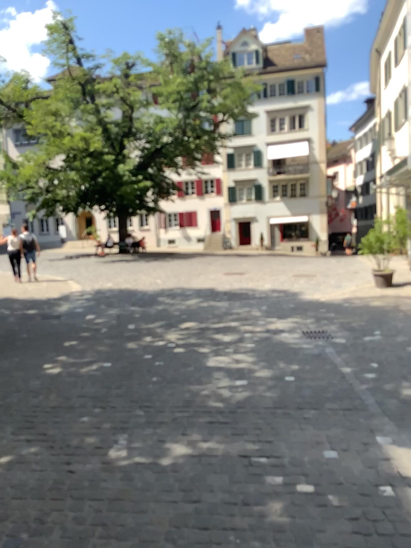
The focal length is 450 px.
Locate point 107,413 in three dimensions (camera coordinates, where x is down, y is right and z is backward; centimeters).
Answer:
(114, -80, -366)

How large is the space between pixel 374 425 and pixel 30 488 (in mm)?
2344

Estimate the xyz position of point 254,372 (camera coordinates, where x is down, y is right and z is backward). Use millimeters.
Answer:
(1027, 497, -4648)

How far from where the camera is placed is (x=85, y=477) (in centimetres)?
268

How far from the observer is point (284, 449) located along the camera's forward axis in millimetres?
2982

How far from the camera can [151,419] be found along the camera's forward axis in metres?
3.52

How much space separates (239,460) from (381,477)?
0.83m

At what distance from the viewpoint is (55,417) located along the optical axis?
11.8ft

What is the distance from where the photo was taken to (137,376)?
4.55 meters

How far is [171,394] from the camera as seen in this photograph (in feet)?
13.3

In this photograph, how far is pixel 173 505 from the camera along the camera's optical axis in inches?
93.7

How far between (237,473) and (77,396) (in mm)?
1903

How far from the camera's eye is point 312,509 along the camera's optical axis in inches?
91.4

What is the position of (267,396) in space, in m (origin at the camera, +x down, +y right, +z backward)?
(1.09, 0.54, -3.98)

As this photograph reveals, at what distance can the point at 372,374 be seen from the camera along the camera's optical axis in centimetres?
443
